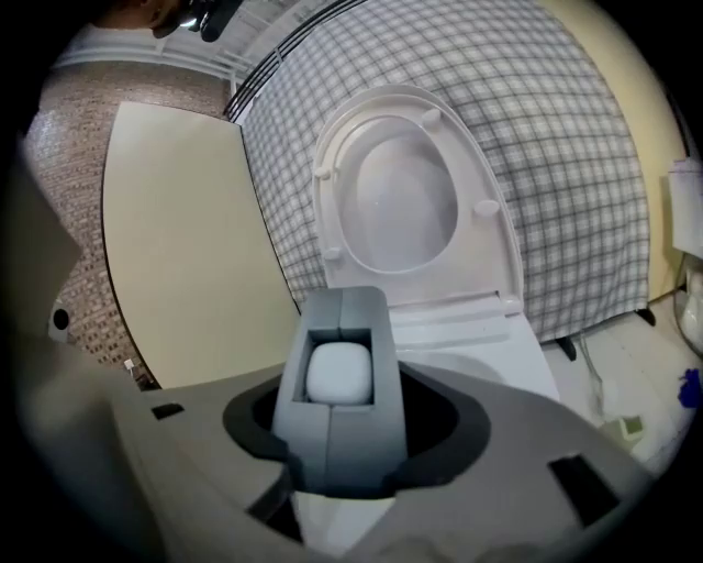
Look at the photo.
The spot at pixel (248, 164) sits 34.9 in from the camera.
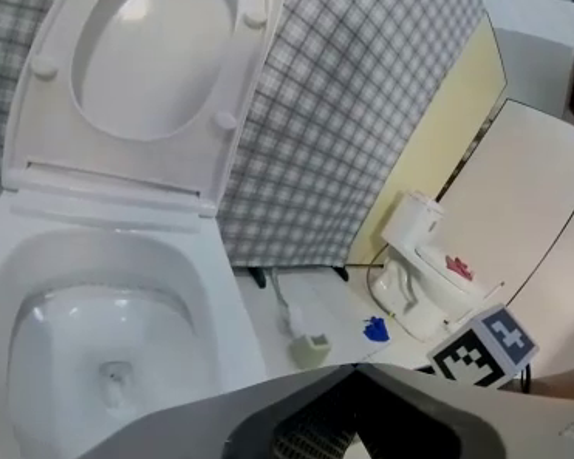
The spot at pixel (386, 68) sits 28.3 in from the camera.
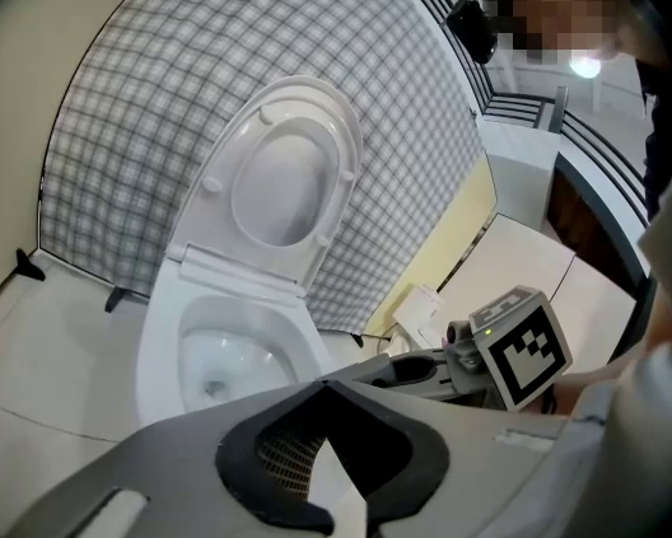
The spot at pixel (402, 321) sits 51.0 in from the camera.
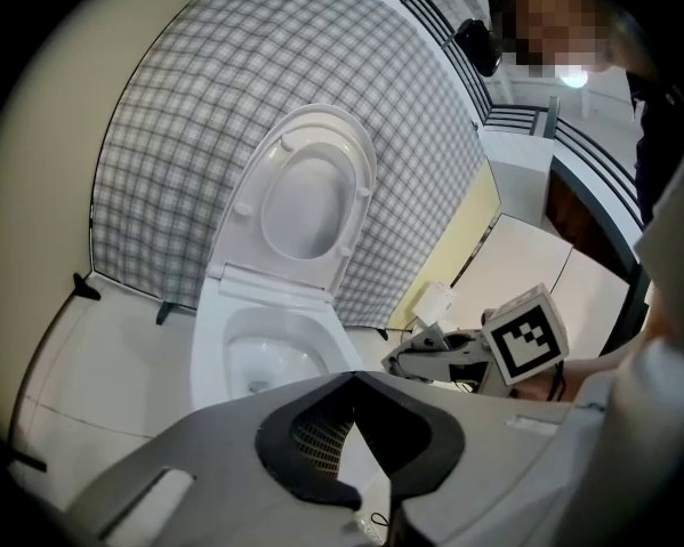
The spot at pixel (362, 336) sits 49.7 in from the camera.
